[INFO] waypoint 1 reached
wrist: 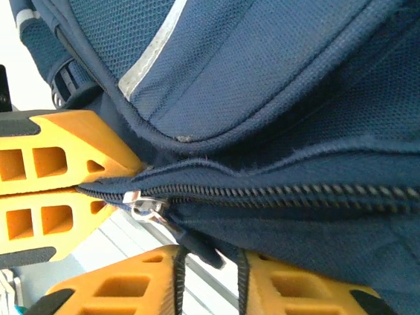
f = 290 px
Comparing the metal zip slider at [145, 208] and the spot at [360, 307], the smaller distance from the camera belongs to the spot at [360, 307].
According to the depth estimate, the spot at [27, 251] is 101 mm from the camera.
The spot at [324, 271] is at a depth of 68 mm.
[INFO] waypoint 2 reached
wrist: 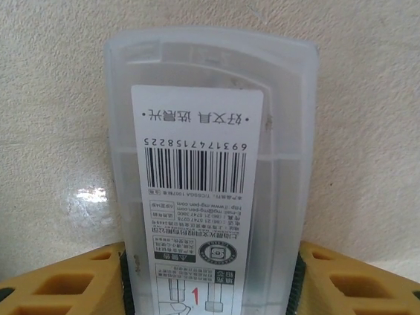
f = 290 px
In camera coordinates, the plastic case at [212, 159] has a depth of 66 mm.
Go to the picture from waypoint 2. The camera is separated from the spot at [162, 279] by 79 mm.
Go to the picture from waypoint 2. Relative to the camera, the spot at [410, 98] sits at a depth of 63 mm.
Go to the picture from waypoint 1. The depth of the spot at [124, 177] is 104 mm.
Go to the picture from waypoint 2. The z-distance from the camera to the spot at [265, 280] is 78 mm.
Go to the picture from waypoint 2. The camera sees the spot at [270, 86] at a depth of 61 mm.
